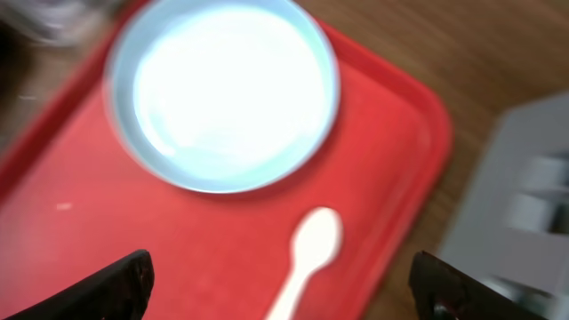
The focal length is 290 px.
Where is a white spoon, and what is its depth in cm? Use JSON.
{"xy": [307, 253], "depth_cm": 23.0}
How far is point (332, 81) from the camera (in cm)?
24.1
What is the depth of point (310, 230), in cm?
23.3
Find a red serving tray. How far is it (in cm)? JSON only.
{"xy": [134, 232], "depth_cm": 23.3}
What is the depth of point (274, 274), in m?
0.232
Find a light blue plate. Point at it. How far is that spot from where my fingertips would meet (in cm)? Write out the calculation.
Where the fingertips would meet: pixel (281, 265), depth ≈ 9.5 cm
Light blue plate: pixel (223, 92), depth ≈ 25.2 cm
Ahead = object depth − fingertip depth = 25.2 − 9.5 = 15.7 cm
Right of the fingertips ≈ -5.0 cm
Down from the fingertips ≈ -9.3 cm
Distance = √(ahead² + right² + down²) = √(15.7² + (-5.0)² + (-9.3)²) = 18.9 cm
